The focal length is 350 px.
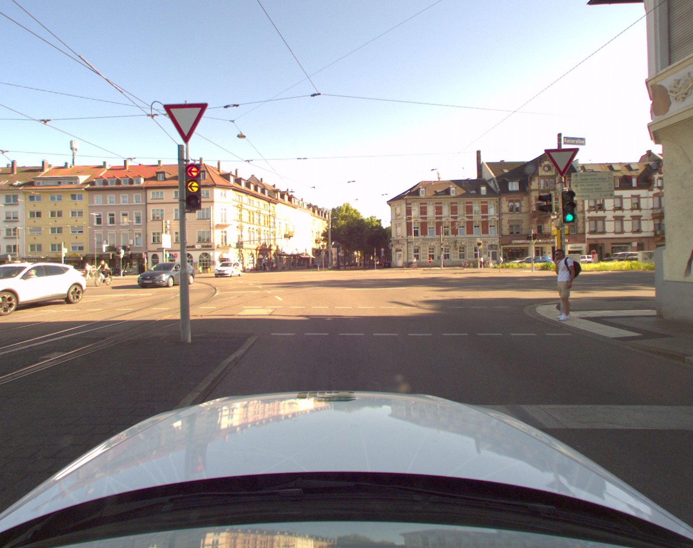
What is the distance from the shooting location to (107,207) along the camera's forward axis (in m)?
55.1

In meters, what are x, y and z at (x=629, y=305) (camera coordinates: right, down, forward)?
(7.73, 0.83, 10.35)

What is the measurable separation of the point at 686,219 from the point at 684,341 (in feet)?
9.07

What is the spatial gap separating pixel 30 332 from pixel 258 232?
62018mm

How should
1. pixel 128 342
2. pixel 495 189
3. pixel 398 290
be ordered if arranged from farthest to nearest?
1. pixel 495 189
2. pixel 398 290
3. pixel 128 342

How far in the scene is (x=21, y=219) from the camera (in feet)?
178

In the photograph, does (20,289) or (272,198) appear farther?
(272,198)

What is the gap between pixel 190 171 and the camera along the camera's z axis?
603 cm

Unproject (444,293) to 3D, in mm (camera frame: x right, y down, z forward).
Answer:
(3976, 754, 14917)

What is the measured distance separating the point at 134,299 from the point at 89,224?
5450 cm

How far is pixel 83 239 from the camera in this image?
2167 inches

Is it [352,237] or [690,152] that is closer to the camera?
[690,152]

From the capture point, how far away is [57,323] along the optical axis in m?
8.06

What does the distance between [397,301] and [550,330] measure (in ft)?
17.3

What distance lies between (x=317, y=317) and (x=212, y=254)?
2039 inches

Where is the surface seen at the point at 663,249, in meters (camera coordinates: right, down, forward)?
(6.78, -0.55, 8.12)

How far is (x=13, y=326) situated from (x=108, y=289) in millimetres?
12284

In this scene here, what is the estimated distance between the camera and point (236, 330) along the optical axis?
722 centimetres

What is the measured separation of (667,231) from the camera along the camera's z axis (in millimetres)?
8004

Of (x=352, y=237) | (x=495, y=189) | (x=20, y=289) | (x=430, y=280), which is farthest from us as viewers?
(x=352, y=237)

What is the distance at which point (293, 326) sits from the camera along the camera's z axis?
25.4ft

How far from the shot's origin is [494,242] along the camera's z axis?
193ft
